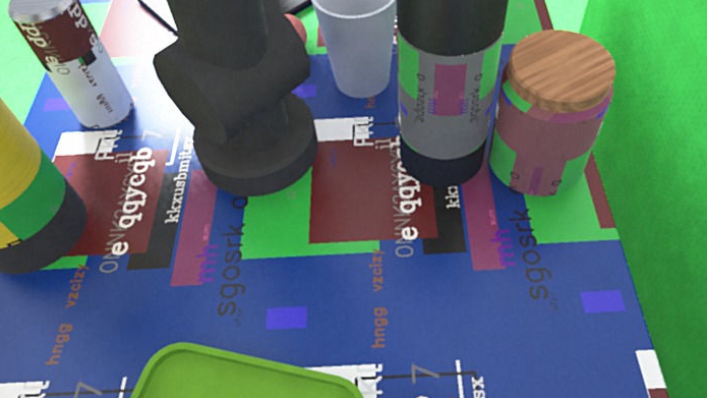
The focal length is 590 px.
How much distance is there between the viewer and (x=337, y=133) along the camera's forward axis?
0.559 metres

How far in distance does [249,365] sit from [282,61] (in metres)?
0.225

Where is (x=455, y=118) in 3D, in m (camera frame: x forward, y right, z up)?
(0.441, 0.077, 0.060)

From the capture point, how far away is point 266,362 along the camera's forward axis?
428 mm

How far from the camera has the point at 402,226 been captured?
0.495 meters

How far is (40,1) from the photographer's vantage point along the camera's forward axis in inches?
19.07

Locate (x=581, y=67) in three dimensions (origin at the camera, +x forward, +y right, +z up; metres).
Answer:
(0.420, 0.165, 0.095)

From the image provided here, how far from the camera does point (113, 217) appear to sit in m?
0.524

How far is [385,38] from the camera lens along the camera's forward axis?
0.524 meters

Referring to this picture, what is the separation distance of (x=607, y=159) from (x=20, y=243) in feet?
3.618

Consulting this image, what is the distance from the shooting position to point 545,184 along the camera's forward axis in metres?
0.480

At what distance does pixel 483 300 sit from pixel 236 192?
8.95 inches

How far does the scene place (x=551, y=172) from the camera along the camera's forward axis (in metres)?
0.466

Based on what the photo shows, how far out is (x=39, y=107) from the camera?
1.997 feet

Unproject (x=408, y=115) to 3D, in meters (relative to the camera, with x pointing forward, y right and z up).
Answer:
(0.462, 0.043, 0.065)
